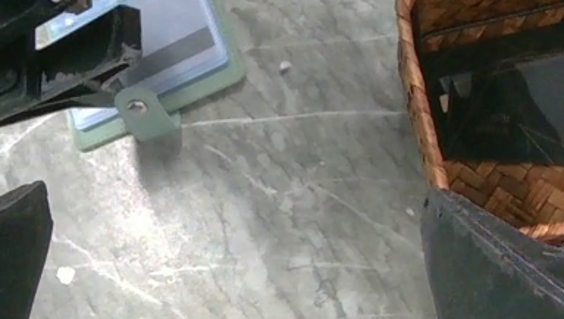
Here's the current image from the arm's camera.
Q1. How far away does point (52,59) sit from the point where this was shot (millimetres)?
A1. It's about 241 mm away.

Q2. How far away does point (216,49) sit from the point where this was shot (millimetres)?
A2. It's about 340 mm away.

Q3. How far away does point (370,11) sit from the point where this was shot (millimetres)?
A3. It's about 332 mm away.

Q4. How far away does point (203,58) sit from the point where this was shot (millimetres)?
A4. It's about 339 mm away.

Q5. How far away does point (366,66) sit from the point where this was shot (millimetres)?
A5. It's about 326 mm away.

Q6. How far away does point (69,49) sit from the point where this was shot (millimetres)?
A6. It's about 237 mm away.

